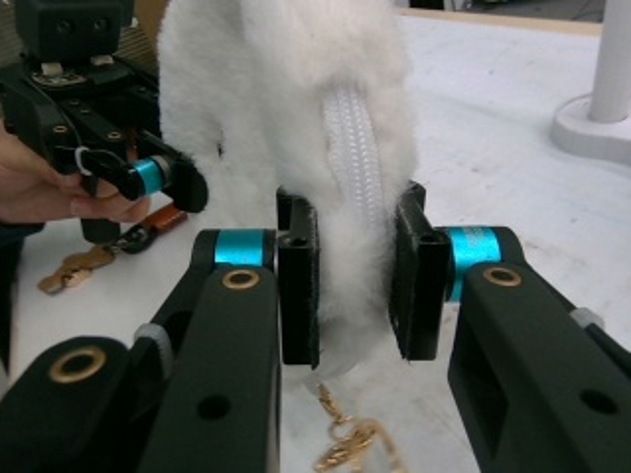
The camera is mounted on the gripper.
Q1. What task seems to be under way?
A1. A gripper is grasping and holding up a fluffy white item with a zipper.

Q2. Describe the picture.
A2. Black gripper jaws with blue bands hold a furry white item above a white surface, with a hand holding another black device at the left and metal clasps lying nearby.

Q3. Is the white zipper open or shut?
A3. It looks shut.

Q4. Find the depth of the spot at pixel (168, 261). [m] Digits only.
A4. 0.287

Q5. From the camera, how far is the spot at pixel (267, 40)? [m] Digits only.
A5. 0.099

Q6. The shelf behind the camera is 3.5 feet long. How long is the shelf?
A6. 3.5 feet

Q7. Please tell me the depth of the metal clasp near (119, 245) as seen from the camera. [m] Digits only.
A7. 0.305

